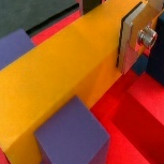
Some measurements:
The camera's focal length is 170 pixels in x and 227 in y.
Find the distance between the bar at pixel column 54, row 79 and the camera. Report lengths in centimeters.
about 10.4 centimeters

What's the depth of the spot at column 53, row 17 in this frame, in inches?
about 14.6 inches

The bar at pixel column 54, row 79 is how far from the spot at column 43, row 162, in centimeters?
about 4.1 centimeters

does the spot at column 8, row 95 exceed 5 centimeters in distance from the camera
yes

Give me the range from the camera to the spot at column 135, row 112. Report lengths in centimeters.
about 18.0 centimeters

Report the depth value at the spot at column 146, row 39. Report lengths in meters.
about 0.104 meters

